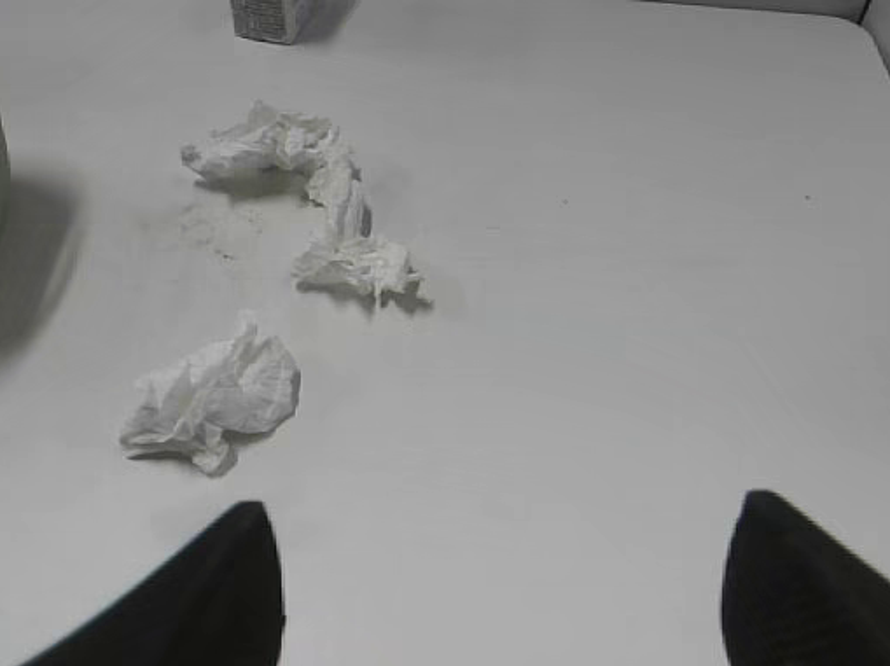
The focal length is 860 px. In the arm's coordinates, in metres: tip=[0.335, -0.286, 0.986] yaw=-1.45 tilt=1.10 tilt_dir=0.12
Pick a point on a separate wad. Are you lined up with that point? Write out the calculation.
Separate wad: at (212, 394)
Spot straight below the gripper: below the picture
Error right in the picture ≈ -0.116 m
Error up in the picture ≈ 0.163 m
Picture right, in the arm's axes = (cos(yaw), sin(yaw)) = (cos(-1.45), sin(-1.45)) = (0.121, -0.993)
Picture up, in the arm's axes = (-sin(yaw), cos(yaw)) = (0.993, 0.121)
Move = error right × picture right + error up × picture up = -0.116 × (0.121, -0.993) + 0.163 × (0.993, 0.121) = (0.148, 0.135) m
New position = tip + move = (0.335, -0.286) + (0.148, 0.135) = (0.483, -0.151) m
Length of the move = √(0.148² + 0.135²) = 0.200 m
Lined up (within 0.02 m)? 0.200 ≥ 0.02, so no
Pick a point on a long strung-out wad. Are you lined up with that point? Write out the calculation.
Long strung-out wad: at (338, 189)
Spot straight below the gripper: below the picture
Error right in the picture ≈ -0.082 m
Error up in the picture ≈ 0.308 m
Picture right, in the arm's axes = (cos(yaw), sin(yaw)) = (cos(-1.45), sin(-1.45)) = (0.121, -0.993)
Picture up, in the arm's axes = (-sin(yaw), cos(yaw)) = (0.993, 0.121)
Move = error right × picture right + error up × picture up = -0.082 × (0.121, -0.993) + 0.308 × (0.993, 0.121) = (0.296, 0.119) m
New position = tip + move = (0.335, -0.286) + (0.296, 0.119) = (0.631, -0.167) m
Length of the move = √(0.296² + 0.119²) = 0.319 m
Lined up (within 0.02 m)? 0.319 ≥ 0.02, so no
